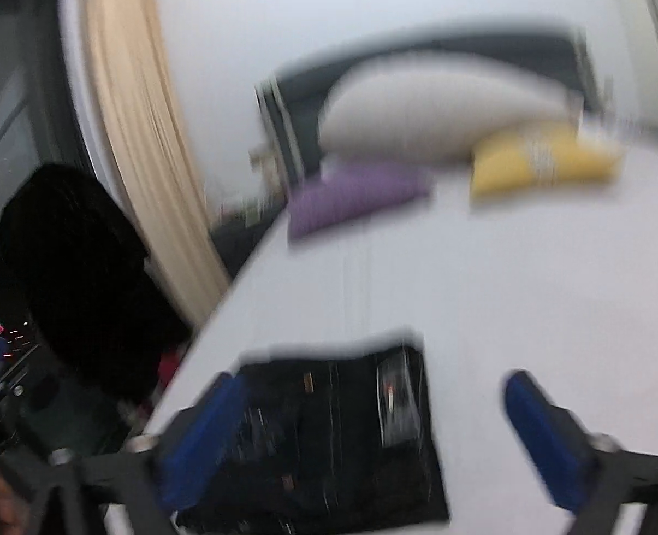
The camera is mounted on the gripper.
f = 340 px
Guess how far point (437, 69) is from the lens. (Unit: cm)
About 105cm from the camera.

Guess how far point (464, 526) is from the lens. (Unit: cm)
About 17cm from the camera.

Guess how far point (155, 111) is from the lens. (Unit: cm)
About 164cm from the camera.

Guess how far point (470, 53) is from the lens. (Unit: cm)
About 151cm from the camera.

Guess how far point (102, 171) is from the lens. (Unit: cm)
About 134cm from the camera.

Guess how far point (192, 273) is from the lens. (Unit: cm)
About 182cm from the camera.

